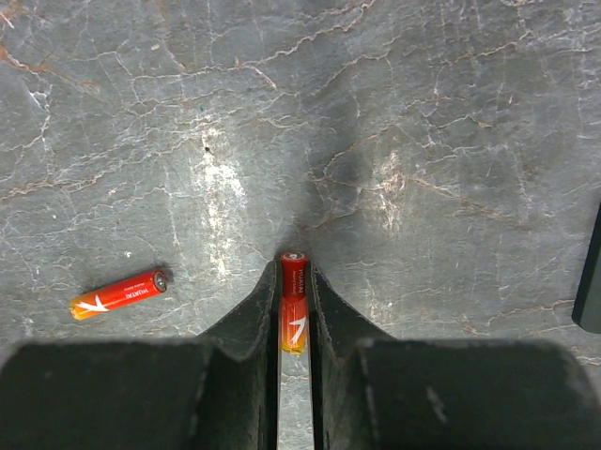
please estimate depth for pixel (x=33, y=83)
~13.6cm

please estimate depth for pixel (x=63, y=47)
~13.1cm

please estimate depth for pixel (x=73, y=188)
~14.8cm

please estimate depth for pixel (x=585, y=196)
~13.5cm

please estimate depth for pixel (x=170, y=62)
~13.1cm

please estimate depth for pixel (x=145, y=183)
~14.5cm

